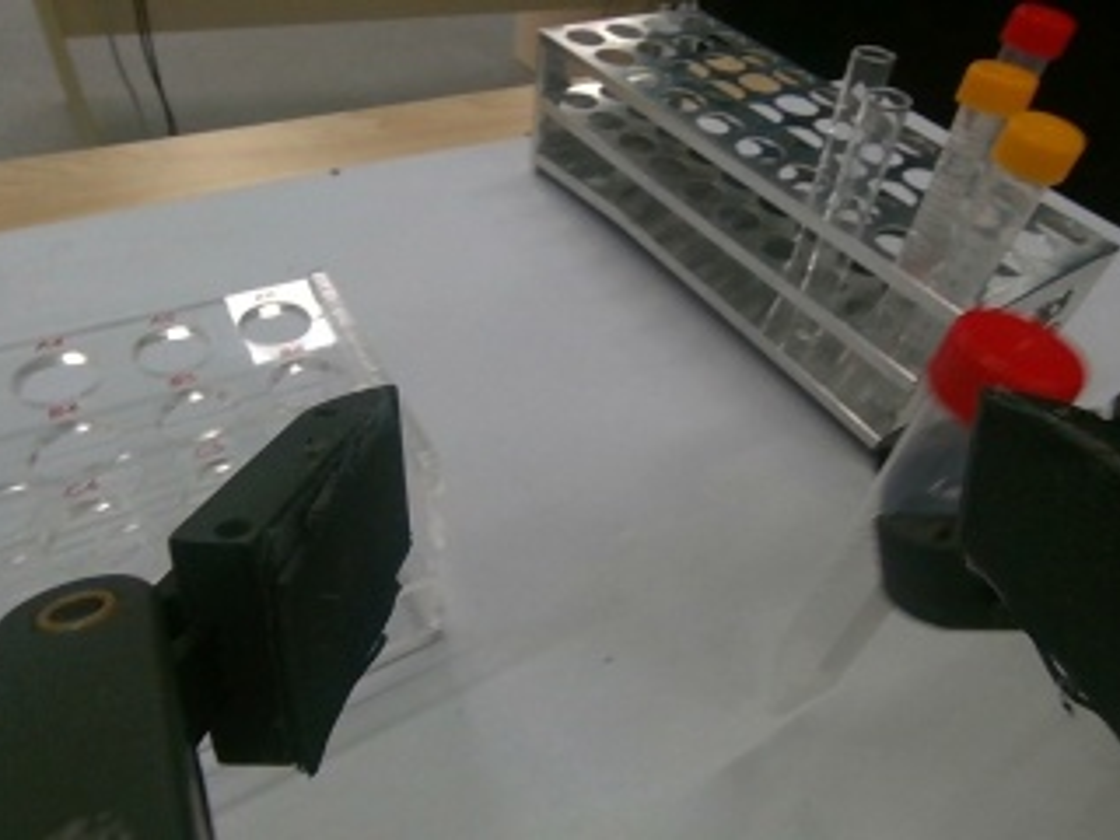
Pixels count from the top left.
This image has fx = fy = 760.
Question: With the gripper at the image centre, which of its sides is more likely to bump the orange cap at (1041, 141), right or left? Return JSON.
Answer: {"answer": "right"}

Question: If you spun the picture half a turn, which of the red cap at (999, 351) or the orange cap at (1041, 141) would sit lower in the frame? Return JSON.
Answer: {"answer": "the orange cap"}

Question: Which way should the orange cap at (1041, 141) slide to get closer to the centre of the photo, left or right? Return JSON.
Answer: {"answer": "left"}

Question: If this photo were turned upside down, which would then appear higher in it: the orange cap at (1041, 141) or the red cap at (999, 351)? Return JSON.
Answer: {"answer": "the red cap"}

Question: Applying a synthetic depth-of-field filter focused right near the lens, which would lose less detail, the red cap at (999, 351) or the orange cap at (1041, 141)? Return JSON.
Answer: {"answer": "the red cap"}

